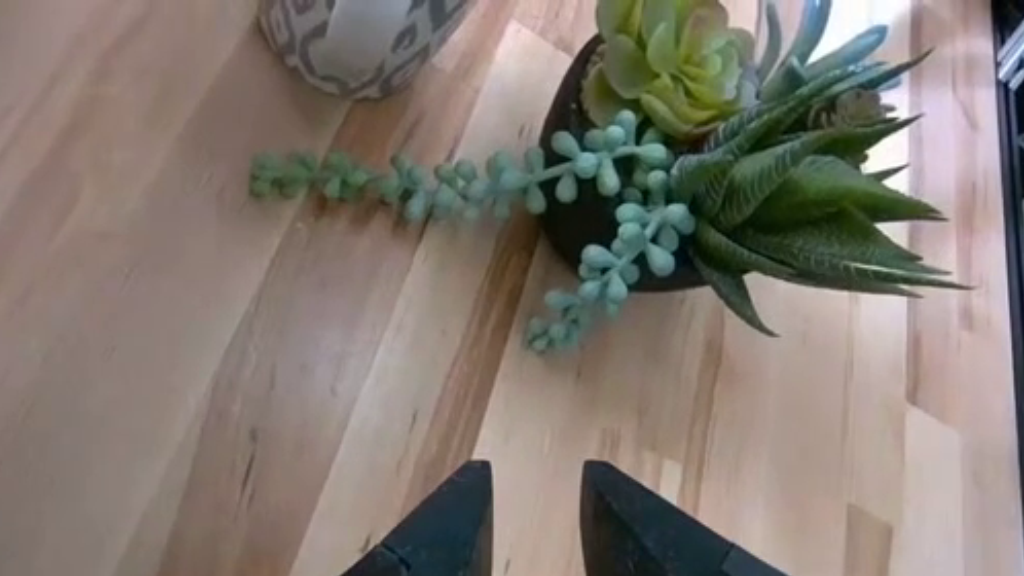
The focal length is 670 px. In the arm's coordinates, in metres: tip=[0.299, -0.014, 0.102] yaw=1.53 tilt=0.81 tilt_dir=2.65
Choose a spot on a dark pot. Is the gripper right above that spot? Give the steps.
Dark pot: pixel (576, 223)
Spot straight below the gripper: (367, 555)
Offset right in the picture ≈ 0.060 m
Offset up in the picture ≈ 0.115 m
Picture right, in the arm's axes = (cos(yaw), sin(yaw)) = (cos(1.53), sin(1.53)) = (0.041, 0.999)
Picture up, in the arm's axes = (-sin(yaw), cos(yaw)) = (-0.999, 0.041)
Move = offset right · picture right + offset up · picture up = 0.060 · (0.041, 0.999) + 0.115 · (-0.999, 0.041) = (-0.112, 0.065) m
Target = tip + move = (0.299, -0.014) + (-0.112, 0.065) = (0.187, 0.051) m
Length of the move = √((-0.112)² + 0.065²) = 0.129 m
Lined up (within 0.02 m)? 0.129 ≥ 0.02, so no
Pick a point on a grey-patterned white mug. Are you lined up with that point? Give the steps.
Grey-patterned white mug: pixel (344, 31)
Spot straight below the gripper: (367, 555)
Offset right in the picture ≈ -0.031 m
Offset up in the picture ≈ 0.140 m
Picture right, in the arm's axes = (cos(yaw), sin(yaw)) = (cos(1.53), sin(1.53)) = (0.041, 0.999)
Picture up, in the arm's axes = (-sin(yaw), cos(yaw)) = (-0.999, 0.041)
Move = offset right · picture right + offset up · picture up = -0.031 · (0.041, 0.999) + 0.140 · (-0.999, 0.041) = (-0.141, -0.025) m
Target = tip + move = (0.299, -0.014) + (-0.141, -0.025) = (0.158, -0.039) m
Length of the move = √((-0.141)² + (-0.025)²) = 0.143 m
Lined up (within 0.02 m)? 0.143 ≥ 0.02, so no
